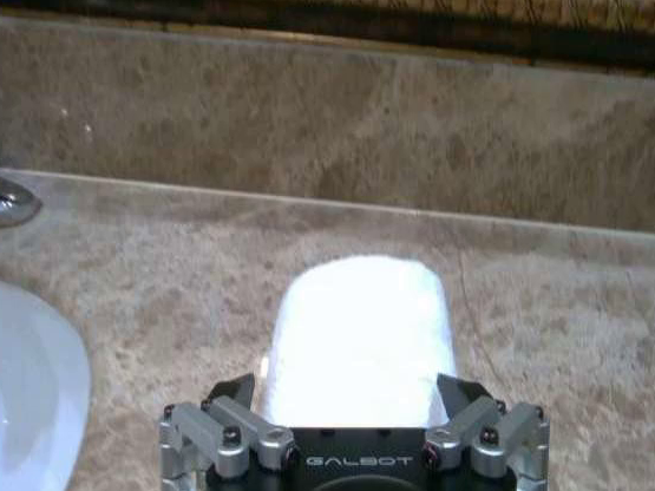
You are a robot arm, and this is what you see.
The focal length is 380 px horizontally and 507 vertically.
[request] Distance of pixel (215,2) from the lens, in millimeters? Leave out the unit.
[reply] 353
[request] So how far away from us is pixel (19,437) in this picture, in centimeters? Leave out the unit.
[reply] 28.1
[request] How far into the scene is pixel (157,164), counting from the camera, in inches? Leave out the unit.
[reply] 16.4
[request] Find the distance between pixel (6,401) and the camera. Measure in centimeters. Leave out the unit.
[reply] 30.0
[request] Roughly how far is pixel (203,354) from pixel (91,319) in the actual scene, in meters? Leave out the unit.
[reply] 0.097
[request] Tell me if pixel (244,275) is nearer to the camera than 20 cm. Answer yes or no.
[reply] no
